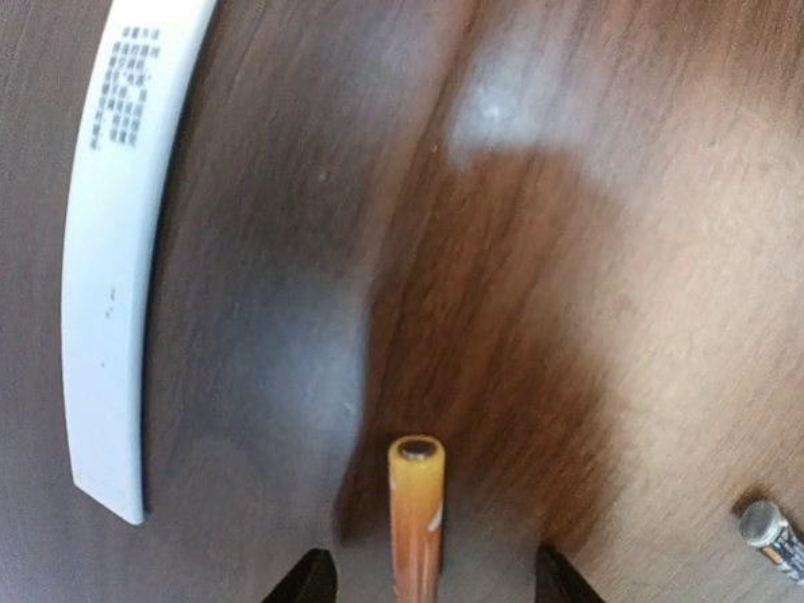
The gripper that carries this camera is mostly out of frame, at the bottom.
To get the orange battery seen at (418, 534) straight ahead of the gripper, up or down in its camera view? up
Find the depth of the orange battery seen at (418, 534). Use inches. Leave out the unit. 3
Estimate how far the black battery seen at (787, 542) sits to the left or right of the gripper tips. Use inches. right 3
